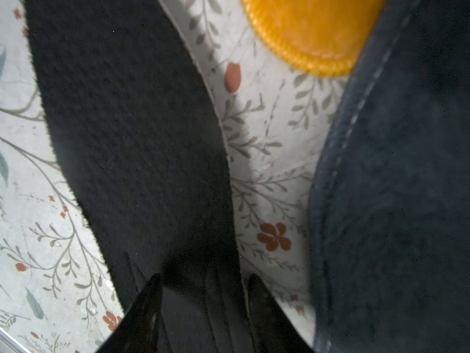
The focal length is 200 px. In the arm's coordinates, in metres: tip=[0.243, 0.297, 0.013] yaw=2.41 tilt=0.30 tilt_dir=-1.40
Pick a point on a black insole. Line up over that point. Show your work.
Black insole: pixel (131, 122)
Spot straight below the gripper: (207, 286)
Error right in the picture: about -0.030 m
Error up in the picture: about 0.071 m
Picture right, in the arm's axes = (cos(yaw), sin(yaw)) = (cos(2.41), sin(2.41)) = (-0.744, 0.668)
Picture up, in the arm's axes = (-sin(yaw), cos(yaw)) = (-0.668, -0.744)
Move = error right * picture right + error up * picture up = -0.030 * (-0.744, 0.668) + 0.071 * (-0.668, -0.744) = (-0.025, -0.073) m
New position = tip + move = (0.243, 0.297) + (-0.025, -0.073) = (0.218, 0.224) m
Distance to move = sqrt((-0.025)^2 + (-0.073)^2) = 0.077 m
Lined up before moving (within 0.02 m)? 0.077 >= 0.02, so no
